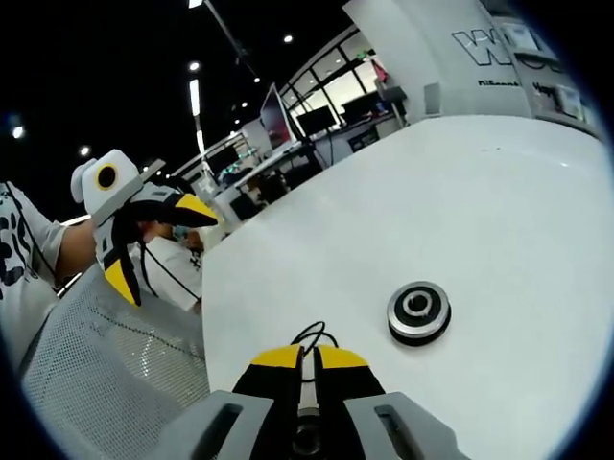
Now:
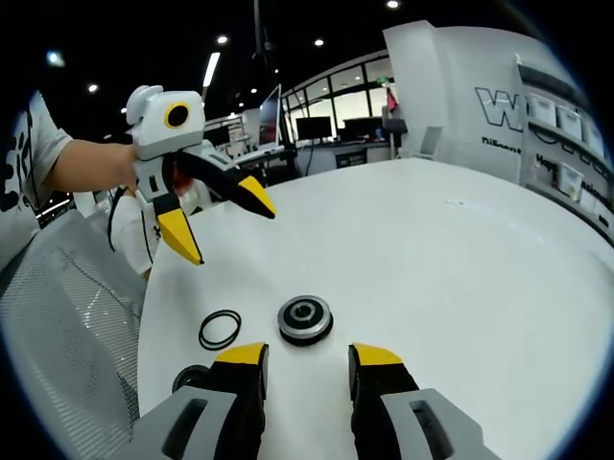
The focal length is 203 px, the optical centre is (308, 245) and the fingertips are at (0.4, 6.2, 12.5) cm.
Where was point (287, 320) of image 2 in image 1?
[400, 317]
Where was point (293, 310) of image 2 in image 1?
[405, 305]
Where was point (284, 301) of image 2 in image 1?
[388, 296]
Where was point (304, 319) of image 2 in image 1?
[421, 313]
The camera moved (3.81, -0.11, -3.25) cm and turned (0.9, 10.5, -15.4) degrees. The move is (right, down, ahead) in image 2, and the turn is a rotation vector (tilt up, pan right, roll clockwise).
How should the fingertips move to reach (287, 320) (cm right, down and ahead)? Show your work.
Same point in image 1: (400, 317)
Lens distortion: too large to triangulate
Depth by eye ≈ 14.7 cm
Right of the camera ≈ -1.6 cm
Down from the camera ≈ 5.8 cm
From the fingertips = (right, down, depth) - fingertips = (-1.6, 5.8, 14.7) - (0.4, 6.2, 12.5) = (-2.0, -0.4, 2.2) cm
Between the fingers? no
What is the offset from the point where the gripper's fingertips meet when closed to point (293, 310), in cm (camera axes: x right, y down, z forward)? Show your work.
Same point in image 1: (405, 305)
Lens distortion: too large to triangulate
Depth by eye ≈ 15.2 cm
Right of the camera ≈ -1.2 cm
Down from the camera ≈ 5.1 cm
From the fingertips = (right, down, depth) - fingertips = (-1.2, 5.1, 15.2) - (0.4, 6.2, 12.5) = (-1.6, -1.1, 2.7) cm
Between the fingers? no
